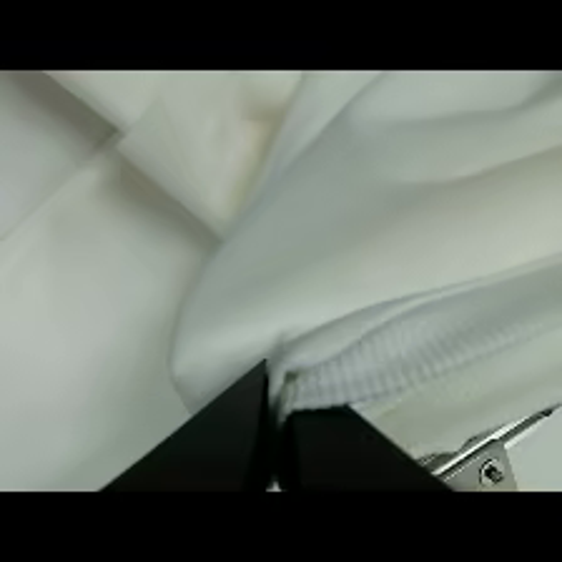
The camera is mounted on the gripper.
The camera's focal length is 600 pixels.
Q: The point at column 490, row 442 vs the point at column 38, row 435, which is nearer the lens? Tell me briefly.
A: The point at column 38, row 435 is closer to the camera.
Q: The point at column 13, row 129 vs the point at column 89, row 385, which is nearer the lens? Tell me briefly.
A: The point at column 13, row 129 is closer to the camera.
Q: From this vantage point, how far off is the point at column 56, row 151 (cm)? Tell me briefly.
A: Approximately 25.9 cm.
